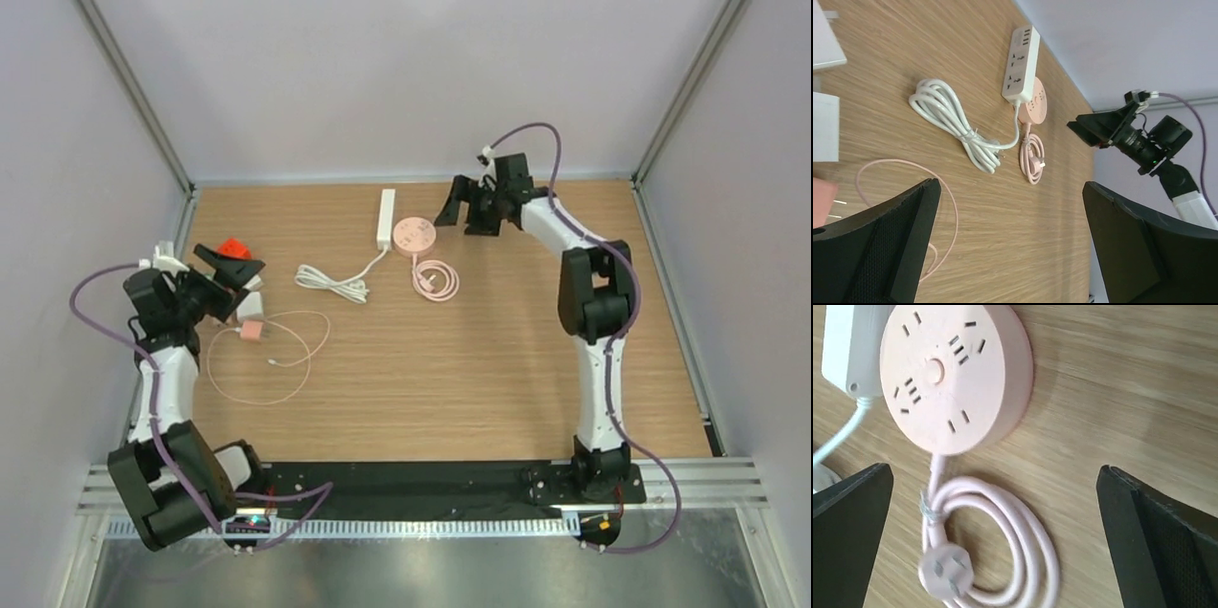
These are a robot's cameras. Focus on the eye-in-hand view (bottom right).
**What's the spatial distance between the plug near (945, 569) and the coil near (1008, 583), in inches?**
about 1.7 inches

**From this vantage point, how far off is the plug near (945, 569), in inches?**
about 10.0 inches

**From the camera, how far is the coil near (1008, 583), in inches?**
about 10.1 inches

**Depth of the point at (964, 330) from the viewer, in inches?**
about 7.6 inches

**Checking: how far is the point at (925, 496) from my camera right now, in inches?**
about 10.4 inches

